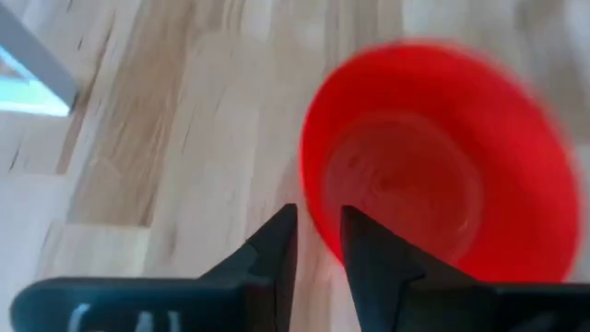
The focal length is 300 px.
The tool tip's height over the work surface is 27 mm.
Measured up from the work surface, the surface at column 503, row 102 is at 42 mm.
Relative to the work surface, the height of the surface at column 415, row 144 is 16 mm.
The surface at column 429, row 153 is 16 mm above the work surface.
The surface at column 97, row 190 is 0 mm above the work surface.
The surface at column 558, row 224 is 42 mm above the work surface.
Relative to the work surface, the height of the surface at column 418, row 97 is 30 mm.
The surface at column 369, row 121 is 20 mm above the work surface.
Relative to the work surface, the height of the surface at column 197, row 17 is 0 mm.
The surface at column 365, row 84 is 36 mm above the work surface.
